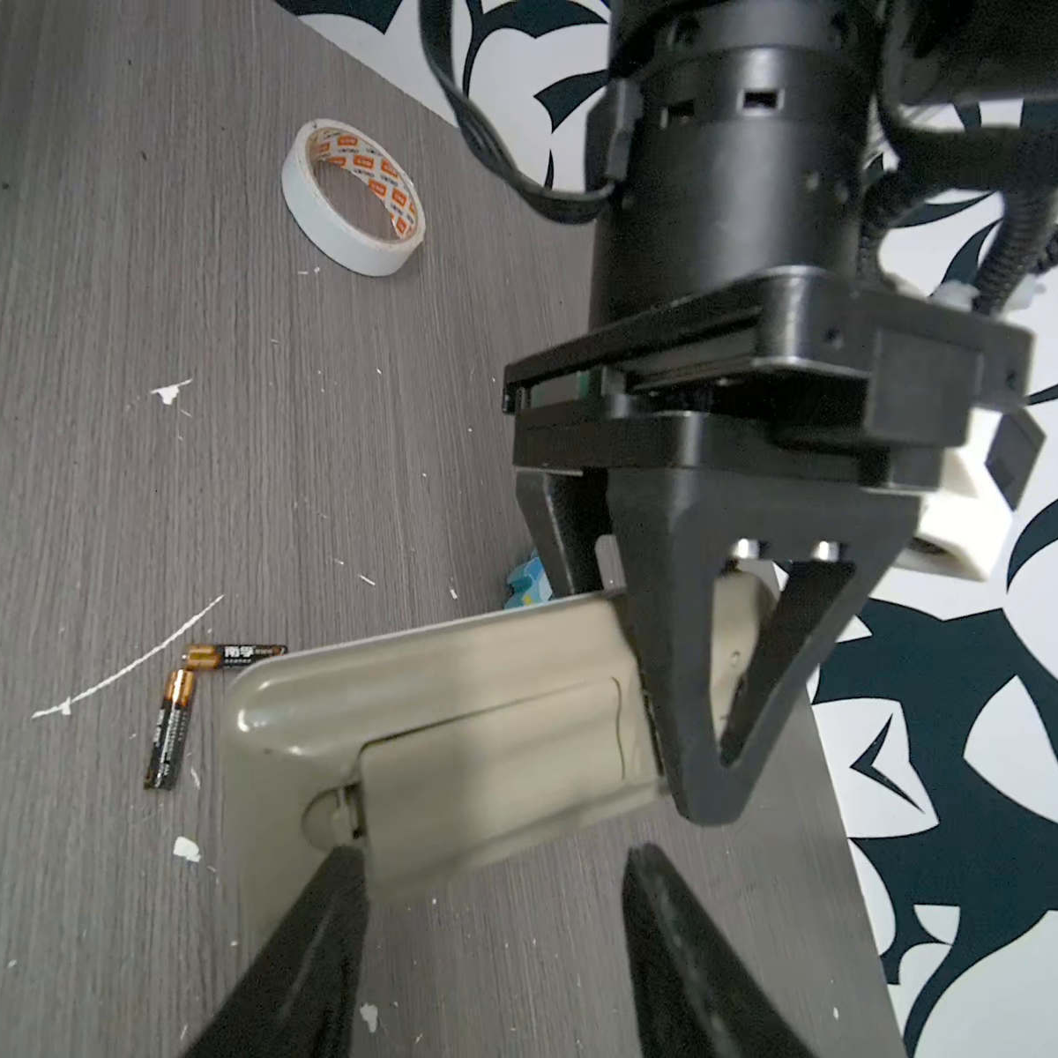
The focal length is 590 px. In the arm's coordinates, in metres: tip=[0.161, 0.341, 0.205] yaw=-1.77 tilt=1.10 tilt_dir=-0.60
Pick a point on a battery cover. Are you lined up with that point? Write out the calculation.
Battery cover: pixel (498, 741)
Where the gripper would land, going straight down: (417, 875)
Offset right in the image ≈ 0.009 m
Offset up in the image ≈ 0.021 m
Image right, in the arm's axes = (cos(yaw), sin(yaw)) = (cos(-1.77), sin(-1.77)) = (-0.198, -0.980)
Image up, in the arm's axes = (-sin(yaw), cos(yaw)) = (0.980, -0.198)
Move = offset right × image right + offset up × image up = 0.009 × (-0.198, -0.980) + 0.021 × (0.980, -0.198) = (0.019, -0.013) m
New position = tip + move = (0.161, 0.341) + (0.019, -0.013) = (0.180, 0.328) m
Distance to move = √(0.019² + (-0.013)²) = 0.023 m
Lined up (within 0.02 m)? 0.023 ≥ 0.02, so no
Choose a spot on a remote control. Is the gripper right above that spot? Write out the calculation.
Remote control: pixel (331, 696)
Where the gripper would land, going straight down: (417, 875)
Offset right in the image ≈ -0.023 m
Offset up in the image ≈ 0.026 m
Image right, in the arm's axes = (cos(yaw), sin(yaw)) = (cos(-1.77), sin(-1.77)) = (-0.198, -0.980)
Image up, in the arm's axes = (-sin(yaw), cos(yaw)) = (0.980, -0.198)
Move = offset right × image right + offset up × image up = -0.023 × (-0.198, -0.980) + 0.026 × (0.980, -0.198) = (0.030, 0.017) m
New position = tip + move = (0.161, 0.341) + (0.030, 0.017) = (0.191, 0.358) m
Distance to move = √(0.030² + 0.017²) = 0.034 m
Lined up (within 0.02 m)? 0.034 ≥ 0.02, so no
